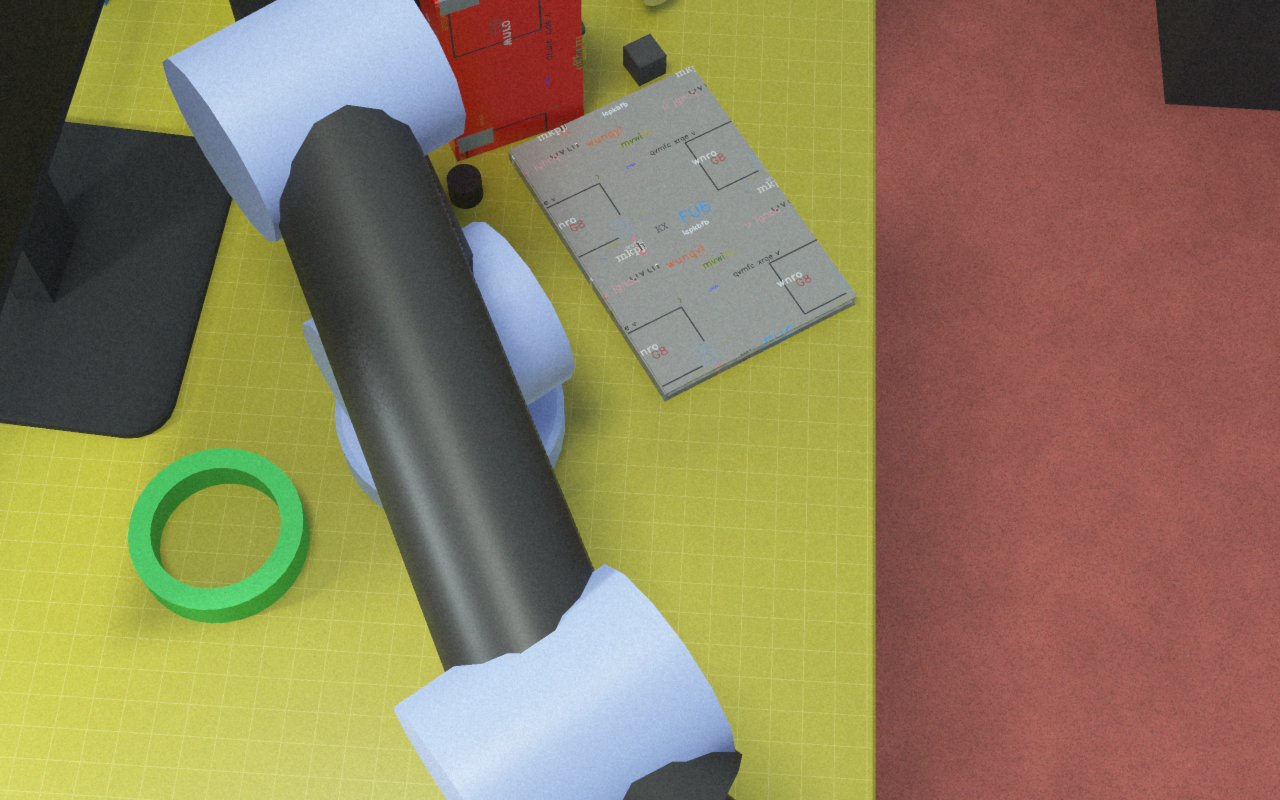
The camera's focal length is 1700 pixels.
Guess how far the cap at (465,186) is from the lens. (in cm) Just the number.
Answer: 111.0
I'm wondering how far pixel (852,363) is from pixel (460,206). (in cm) Just the number.
Answer: 27.7
Give the depth of pixel (1020,17) relative to the camera. (in cm) Just the number.
Answer: 222.0
